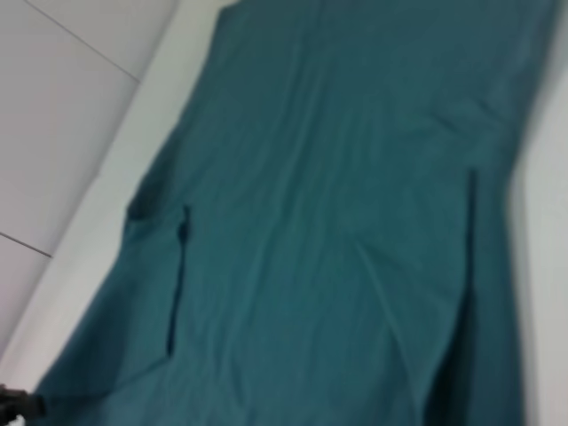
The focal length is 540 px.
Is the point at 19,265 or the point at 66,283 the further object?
the point at 19,265

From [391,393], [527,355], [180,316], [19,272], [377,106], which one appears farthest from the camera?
[19,272]

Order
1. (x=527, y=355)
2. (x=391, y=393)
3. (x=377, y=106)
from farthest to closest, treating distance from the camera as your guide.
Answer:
(x=377, y=106) > (x=391, y=393) > (x=527, y=355)

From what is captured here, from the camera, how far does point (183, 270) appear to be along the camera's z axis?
0.524 meters

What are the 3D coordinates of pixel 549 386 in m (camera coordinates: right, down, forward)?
(0.110, 0.072, 0.229)

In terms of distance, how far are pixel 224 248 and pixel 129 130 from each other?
550mm

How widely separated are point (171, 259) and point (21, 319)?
1.543 ft

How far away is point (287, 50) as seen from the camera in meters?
0.602

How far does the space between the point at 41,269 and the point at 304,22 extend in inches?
24.60

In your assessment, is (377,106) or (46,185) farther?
(46,185)

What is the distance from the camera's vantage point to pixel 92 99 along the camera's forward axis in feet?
3.311

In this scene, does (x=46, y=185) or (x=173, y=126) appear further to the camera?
(x=46, y=185)

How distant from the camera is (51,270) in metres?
0.886

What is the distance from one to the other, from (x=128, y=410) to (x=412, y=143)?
0.325m

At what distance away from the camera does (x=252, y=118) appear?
582 millimetres

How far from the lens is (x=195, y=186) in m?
0.605

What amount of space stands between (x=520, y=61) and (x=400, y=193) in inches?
4.11

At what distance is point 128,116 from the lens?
1.009 m

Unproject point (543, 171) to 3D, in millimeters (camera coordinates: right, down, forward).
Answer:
(131, -22, 280)

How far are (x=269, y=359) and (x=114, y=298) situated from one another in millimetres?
262

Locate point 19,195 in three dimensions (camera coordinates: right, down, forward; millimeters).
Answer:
(-451, -33, 911)

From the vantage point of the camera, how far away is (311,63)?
0.542m

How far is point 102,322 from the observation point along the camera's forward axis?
1.780ft
